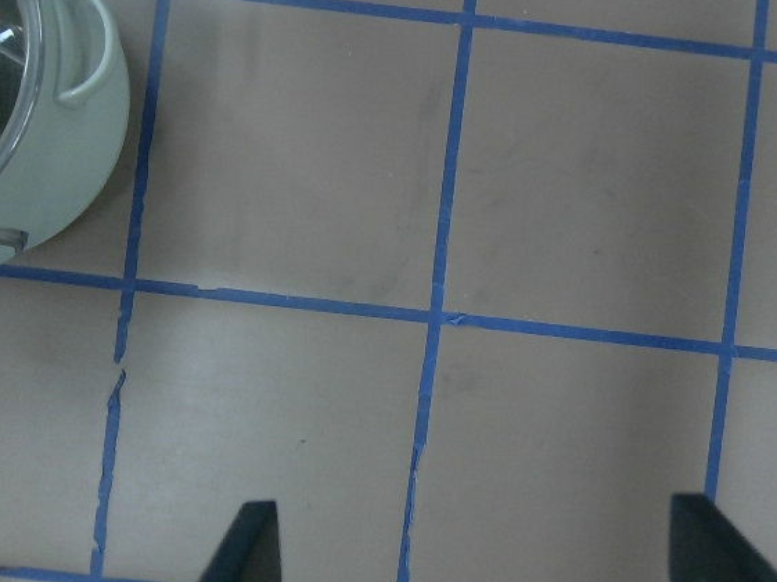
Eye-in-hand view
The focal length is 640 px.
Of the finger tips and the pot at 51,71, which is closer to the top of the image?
The pot at 51,71 is nearer the top of the image than the finger tips.

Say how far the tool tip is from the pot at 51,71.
Around 14.6in, I'd say.

